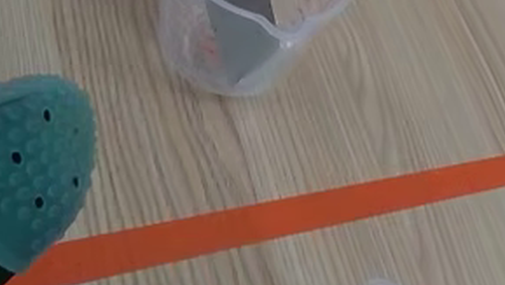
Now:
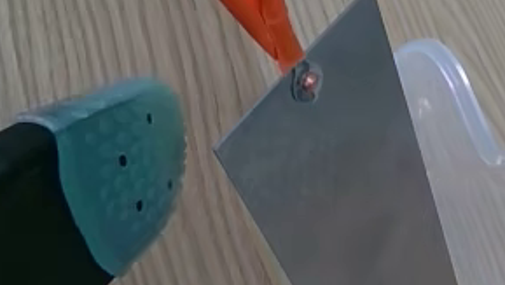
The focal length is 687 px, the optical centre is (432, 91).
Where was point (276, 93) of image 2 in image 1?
out of view
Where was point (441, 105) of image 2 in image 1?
out of view
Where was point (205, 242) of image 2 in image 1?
out of view
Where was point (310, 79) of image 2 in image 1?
out of view
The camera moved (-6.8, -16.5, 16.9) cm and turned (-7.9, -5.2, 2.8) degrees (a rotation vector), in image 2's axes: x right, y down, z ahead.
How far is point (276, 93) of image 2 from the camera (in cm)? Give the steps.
In image 1: out of view, so can't triangulate
Estimated depth ≈ 11.1 cm
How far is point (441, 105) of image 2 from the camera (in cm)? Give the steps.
In image 1: out of view, so can't triangulate
Estimated depth ≈ 17.1 cm
